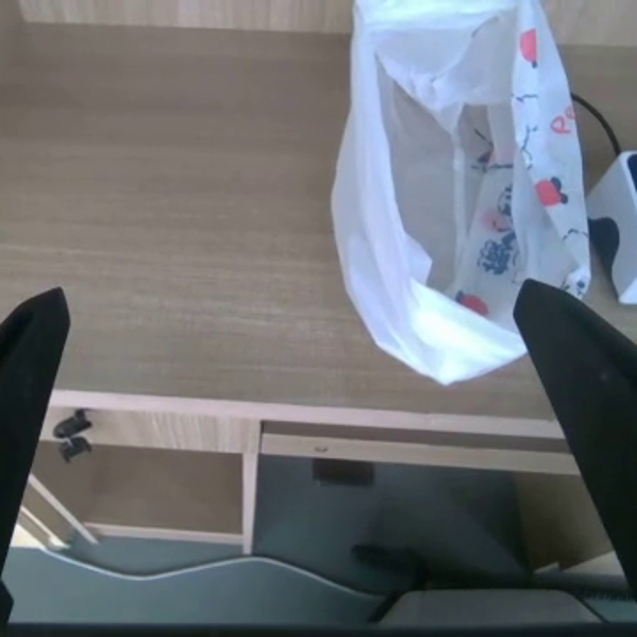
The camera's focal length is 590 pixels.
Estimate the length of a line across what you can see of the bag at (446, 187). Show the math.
True span ≈ 19.6 cm
Opposite edges: (332, 198), (581, 175)
Span in the image = √((581 - 332)² + (198 - 175)²) = 250 px
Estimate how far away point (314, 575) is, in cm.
103.9
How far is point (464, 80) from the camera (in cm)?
56.1
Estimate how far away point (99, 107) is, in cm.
60.5
